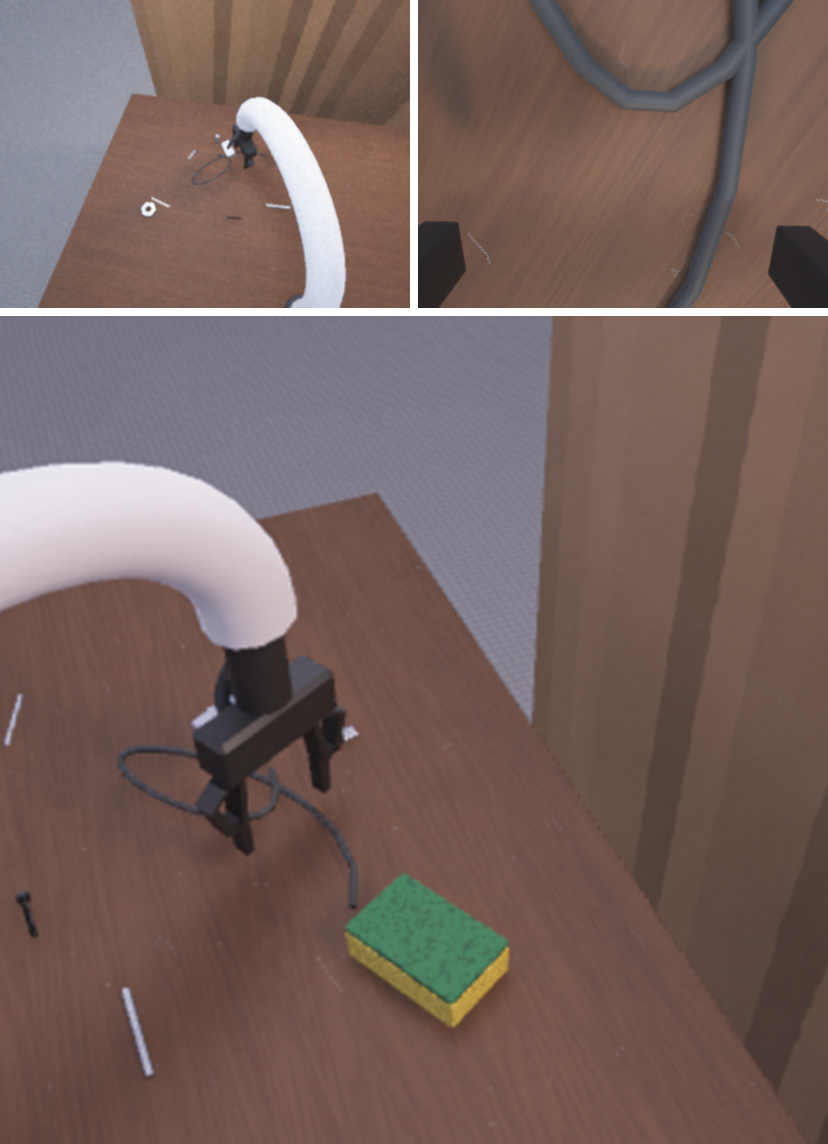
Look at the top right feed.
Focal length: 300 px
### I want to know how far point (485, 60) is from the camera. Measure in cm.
8.9

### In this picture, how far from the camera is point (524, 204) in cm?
10.3

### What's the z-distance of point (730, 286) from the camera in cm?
11.3

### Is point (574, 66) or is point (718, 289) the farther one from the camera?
point (718, 289)

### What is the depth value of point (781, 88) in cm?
9.2

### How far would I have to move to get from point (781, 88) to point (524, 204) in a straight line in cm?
9.1

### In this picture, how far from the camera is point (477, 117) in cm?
9.4

